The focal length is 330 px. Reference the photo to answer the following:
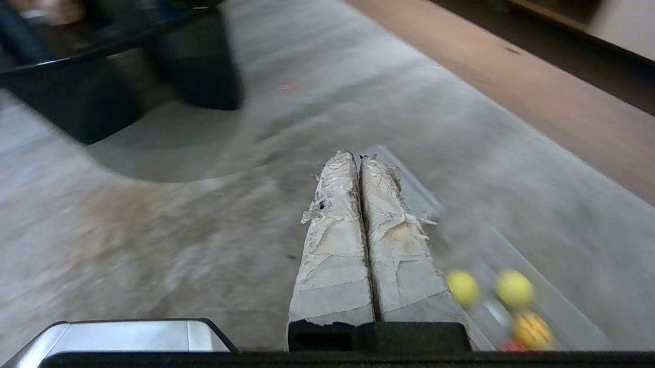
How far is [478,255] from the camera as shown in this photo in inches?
29.34

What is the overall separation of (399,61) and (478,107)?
1.173ft

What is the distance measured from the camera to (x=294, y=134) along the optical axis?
103.8cm

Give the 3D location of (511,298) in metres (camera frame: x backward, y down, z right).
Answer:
(-0.641, 0.222, 0.360)

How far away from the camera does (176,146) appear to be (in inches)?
41.70

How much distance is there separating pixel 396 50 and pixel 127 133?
102.7 centimetres

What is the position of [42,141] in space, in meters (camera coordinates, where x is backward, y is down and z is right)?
(-1.139, -0.154, -0.995)

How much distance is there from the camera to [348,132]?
1.022 m

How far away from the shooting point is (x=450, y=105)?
1.060 metres

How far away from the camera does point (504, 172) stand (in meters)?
0.878

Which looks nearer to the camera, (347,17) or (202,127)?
(202,127)

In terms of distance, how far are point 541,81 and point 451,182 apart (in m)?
0.567

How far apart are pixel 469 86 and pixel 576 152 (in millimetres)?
384

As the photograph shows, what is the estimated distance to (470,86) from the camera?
3.643ft

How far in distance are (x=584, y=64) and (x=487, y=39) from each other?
13.52 inches

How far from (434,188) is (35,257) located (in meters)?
1.059

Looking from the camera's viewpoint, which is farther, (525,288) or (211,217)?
(211,217)

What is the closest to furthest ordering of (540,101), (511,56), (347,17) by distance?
1. (540,101)
2. (511,56)
3. (347,17)

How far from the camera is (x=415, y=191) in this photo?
2.825ft

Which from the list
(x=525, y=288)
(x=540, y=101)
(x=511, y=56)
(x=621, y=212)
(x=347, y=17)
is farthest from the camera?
(x=347, y=17)

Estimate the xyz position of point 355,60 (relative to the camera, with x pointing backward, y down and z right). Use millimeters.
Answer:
(-1265, -484, 107)

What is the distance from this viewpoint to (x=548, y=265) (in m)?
0.716

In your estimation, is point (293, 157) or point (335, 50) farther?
point (335, 50)
